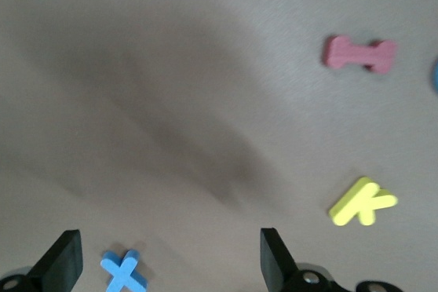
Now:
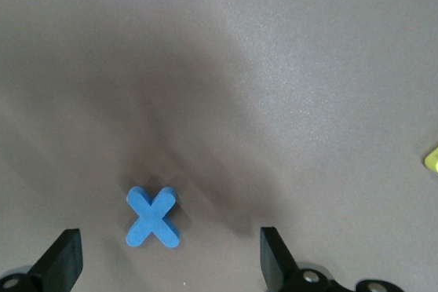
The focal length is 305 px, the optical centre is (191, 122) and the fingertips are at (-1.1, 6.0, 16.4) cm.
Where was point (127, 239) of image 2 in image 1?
out of view
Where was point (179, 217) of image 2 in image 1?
[144, 271]
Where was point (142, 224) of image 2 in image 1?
[116, 281]
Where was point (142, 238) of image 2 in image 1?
[117, 290]
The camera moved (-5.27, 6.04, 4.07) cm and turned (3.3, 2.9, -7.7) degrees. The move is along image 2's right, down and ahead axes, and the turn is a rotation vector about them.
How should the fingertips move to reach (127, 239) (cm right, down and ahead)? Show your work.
In image 1: out of view, so can't triangulate
Depth: about 16.4 cm
Right of the camera = (x - centre x) * depth / focal length = (127 - 191) * 16.4 / 305 = -3.4 cm
Down from the camera = (y - centre y) * depth / focal length = (239 - 122) * 16.4 / 305 = 6.3 cm
Offset = (right, down, depth) - fingertips = (-3.4, 6.3, 16.4) - (-1.1, 6.0, 16.4) = (-2.3, 0.3, 0.0) cm
Between the fingers? maybe
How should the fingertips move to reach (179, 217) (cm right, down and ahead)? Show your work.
In image 1: (144, 271)
Lens distortion: small
With the camera's turn undone = (144, 271) rotated by (-3.3, -2.9, 7.7) degrees = (105, 286)
Shift in x = 105 - 179 = -74 px
Pixels from centre = 105 - 191 = -86 px
Depth = (focal length * move right - pixels from centre * move ahead) / shift = (305 * (-5.27) - (-86) * 4.07) / (-74) = (-1607.35 - (-350.02)) / (-74) = -1257.33 / (-74) = 17.0 cm
Right of the camera = (x - centre x) * depth / focal length = (179 - 191) * 17.0 / 305 = -0.7 cm
Down from the camera = (y - centre y) * depth / focal length = (217 - 122) * 17.0 / 305 = 5.3 cm
Offset = (right, down, depth) - fingertips = (-0.7, 5.3, 17.0) - (-1.1, 6.0, 16.4) = (0.4, -0.7, 0.6) cm
Between the fingers? maybe
